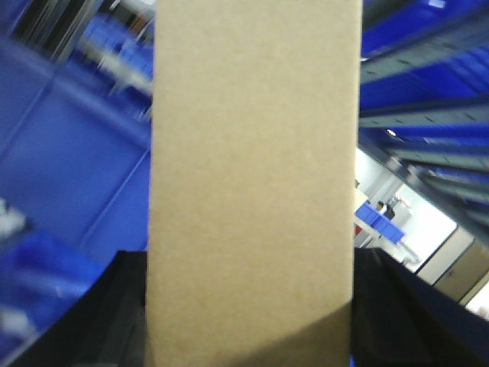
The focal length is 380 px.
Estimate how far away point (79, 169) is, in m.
0.464
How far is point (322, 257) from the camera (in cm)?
8.6
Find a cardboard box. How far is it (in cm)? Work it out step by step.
Position in the image: (252, 183)
Edges: (150, 180), (354, 186)
Apparent span = √((354 - 150)² + (186 - 180)²) = 204 px
Actual span ≈ 4.7 cm
Depth = focal length · actual span / apparent span = 380 · 4.7 / 204 = 8.8 cm
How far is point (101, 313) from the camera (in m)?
0.078
